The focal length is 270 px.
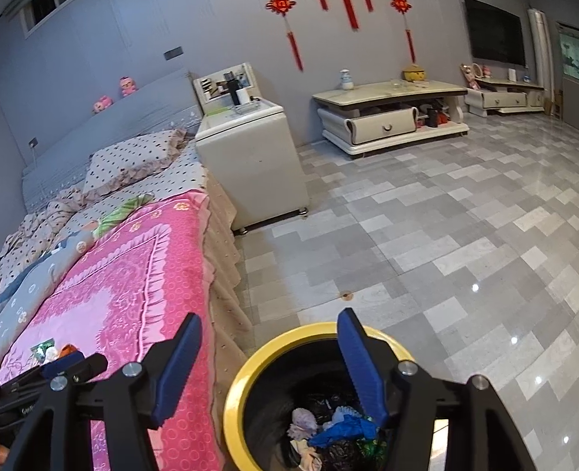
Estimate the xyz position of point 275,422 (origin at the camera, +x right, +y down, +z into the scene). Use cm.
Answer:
(-2.1, 35.1, 41.4)

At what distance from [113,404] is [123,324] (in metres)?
0.46

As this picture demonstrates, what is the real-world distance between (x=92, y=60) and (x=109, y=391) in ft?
8.94

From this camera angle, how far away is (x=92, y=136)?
1.67 metres

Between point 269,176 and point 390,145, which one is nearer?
point 269,176

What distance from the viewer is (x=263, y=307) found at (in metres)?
1.04

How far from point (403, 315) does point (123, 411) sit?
3.108ft

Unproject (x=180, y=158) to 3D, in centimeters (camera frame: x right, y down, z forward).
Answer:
(-65.6, -47.9, 148.2)

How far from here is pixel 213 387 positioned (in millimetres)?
375

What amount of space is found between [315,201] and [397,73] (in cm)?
184.8

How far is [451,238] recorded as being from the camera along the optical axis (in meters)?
1.08

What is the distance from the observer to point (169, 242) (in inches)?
23.72

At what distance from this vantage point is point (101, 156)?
1542mm

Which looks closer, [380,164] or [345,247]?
[345,247]

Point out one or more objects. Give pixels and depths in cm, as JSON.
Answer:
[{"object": "yellow-rimmed bin", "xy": [239, 423], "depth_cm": 29.3}]

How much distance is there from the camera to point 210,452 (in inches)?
10.32

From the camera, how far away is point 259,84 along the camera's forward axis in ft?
6.75

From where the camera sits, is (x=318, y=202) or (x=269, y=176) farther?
(x=318, y=202)
